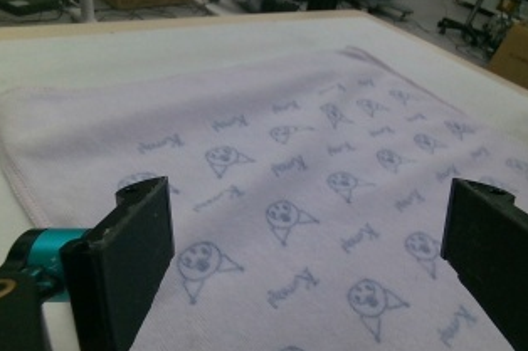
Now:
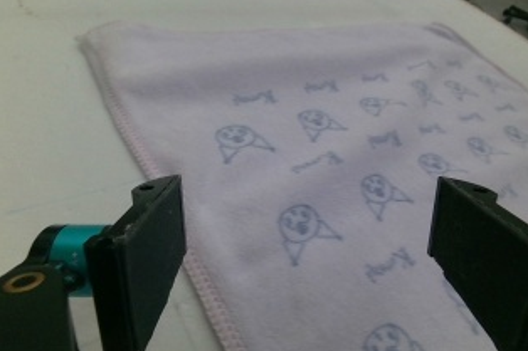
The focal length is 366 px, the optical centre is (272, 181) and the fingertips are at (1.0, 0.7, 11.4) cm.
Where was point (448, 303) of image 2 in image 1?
[351, 316]
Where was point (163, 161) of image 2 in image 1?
[60, 220]
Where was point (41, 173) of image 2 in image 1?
out of view
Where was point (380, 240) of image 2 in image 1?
[284, 265]
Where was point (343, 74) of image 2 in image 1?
[253, 108]
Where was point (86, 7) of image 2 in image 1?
out of view
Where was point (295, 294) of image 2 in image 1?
[191, 333]
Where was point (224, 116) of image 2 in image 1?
[128, 166]
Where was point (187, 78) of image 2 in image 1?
[90, 133]
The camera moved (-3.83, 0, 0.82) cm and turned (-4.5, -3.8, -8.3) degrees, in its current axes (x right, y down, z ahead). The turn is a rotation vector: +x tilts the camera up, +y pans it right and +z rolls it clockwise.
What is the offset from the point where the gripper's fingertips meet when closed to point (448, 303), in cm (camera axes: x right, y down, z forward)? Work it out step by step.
In image 1: (351, 316)
Lens distortion: small
Corrected for the turn = (351, 316) rotated by (4.5, 3.8, 8.3) degrees = (356, 297)
Parallax in x = 356 − 448 = -92 px
Pixels from centre = 356 − 272 = 84 px
Depth = (focal length × move right − pixels from centre × move ahead) / parallax = (366 × (-3.83) − 84 × 0.82) / (-92) = (-1401.78 − 68.88) / (-92) = -1470.66 / (-92) = 16.0 cm
Right of the camera = (x − centre x) × depth / focal length = (448 − 272) × 16.0 / 366 = 7.7 cm
Down from the camera = (y − centre y) × depth / focal length = (303 − 181) × 16.0 / 366 = 5.3 cm
From the fingertips = (right, down, depth) − fingertips = (7.7, 5.3, 16.0) − (1.0, 0.7, 11.4) = (6.7, 4.6, 4.6) cm
Is that point where the fingertips would close? no
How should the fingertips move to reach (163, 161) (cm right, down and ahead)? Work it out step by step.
In image 1: (60, 220)
Lens distortion: small
Corrected for the turn = (60, 220) rotated by (4.5, 3.8, 8.3) degrees = (90, 162)
Parallax in x = 90 − 163 = -73 px
Pixels from centre = 90 − 272 = -182 px
Depth = (focal length × move right − pixels from centre × move ahead) / parallax = (366 × (-3.83) − (-182) × 0.82) / (-73) = (-1401.78 − (-149.24)) / (-73) = -1252.54 / (-73) = 17.2 cm
Right of the camera = (x − centre x) × depth / focal length = (163 − 272) × 17.2 / 366 = -5.1 cm
Down from the camera = (y − centre y) × depth / focal length = (161 − 181) × 17.2 / 366 = -0.9 cm
From the fingertips = (right, down, depth) − fingertips = (-5.1, -0.9, 17.2) − (1.0, 0.7, 11.4) = (-6.1, -1.6, 5.8) cm
Is that point where the fingertips would close? no
